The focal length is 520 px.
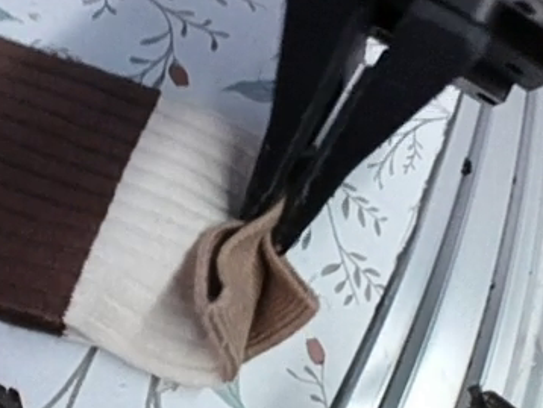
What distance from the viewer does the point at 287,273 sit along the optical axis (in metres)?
0.14

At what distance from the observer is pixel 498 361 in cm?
17.6

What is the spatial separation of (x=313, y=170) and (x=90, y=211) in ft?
0.20

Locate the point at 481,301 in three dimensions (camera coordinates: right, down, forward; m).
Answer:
(0.081, 0.038, 0.188)

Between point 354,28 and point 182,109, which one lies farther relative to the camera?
point 182,109

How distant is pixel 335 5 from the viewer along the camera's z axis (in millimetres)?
115

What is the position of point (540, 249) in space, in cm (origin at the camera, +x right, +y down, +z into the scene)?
(12.3, 2.2, 21.4)

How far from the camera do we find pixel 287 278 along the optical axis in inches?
5.38

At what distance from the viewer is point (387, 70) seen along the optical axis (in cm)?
11.5

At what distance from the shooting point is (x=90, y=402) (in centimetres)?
11.8

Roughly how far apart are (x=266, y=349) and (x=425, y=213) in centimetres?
9.3

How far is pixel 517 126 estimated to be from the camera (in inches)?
10.02

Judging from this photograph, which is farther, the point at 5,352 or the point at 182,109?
the point at 182,109

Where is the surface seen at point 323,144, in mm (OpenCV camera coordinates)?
(14, -15, 133)

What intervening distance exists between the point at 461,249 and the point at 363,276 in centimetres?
5.2

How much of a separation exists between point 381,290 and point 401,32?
91 millimetres

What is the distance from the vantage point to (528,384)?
177 mm

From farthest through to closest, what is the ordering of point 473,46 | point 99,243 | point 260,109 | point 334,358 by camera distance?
1. point 260,109
2. point 334,358
3. point 99,243
4. point 473,46

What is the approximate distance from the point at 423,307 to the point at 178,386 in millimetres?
91

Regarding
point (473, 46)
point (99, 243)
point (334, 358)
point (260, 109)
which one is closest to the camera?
point (473, 46)

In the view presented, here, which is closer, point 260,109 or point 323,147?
point 323,147

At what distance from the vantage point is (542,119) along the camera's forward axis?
0.27m

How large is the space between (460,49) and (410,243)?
3.63 inches
